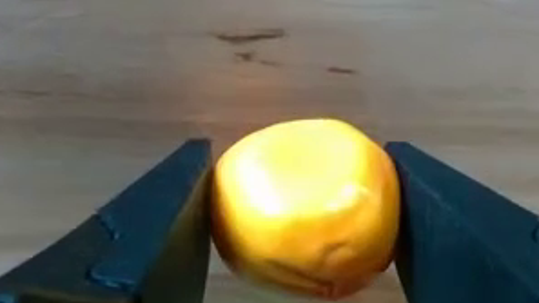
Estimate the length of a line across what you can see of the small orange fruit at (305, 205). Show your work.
Real span ≈ 2.6 cm
Endpoints: (305, 120), (305, 294)
Span in the image = 294 − 120 = 174 px
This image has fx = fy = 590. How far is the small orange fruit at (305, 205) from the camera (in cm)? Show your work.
Distance = focal length × real span ÷ span in the image = 590 × 2.6 ÷ 174 = 8.8 cm
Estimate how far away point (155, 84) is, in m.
0.111
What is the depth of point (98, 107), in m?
0.110
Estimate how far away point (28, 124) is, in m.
0.107
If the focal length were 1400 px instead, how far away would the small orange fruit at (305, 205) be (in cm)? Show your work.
Distance = focal length × real span ÷ span in the image = 1400 × 2.6 ÷ 174 = 20.9 cm
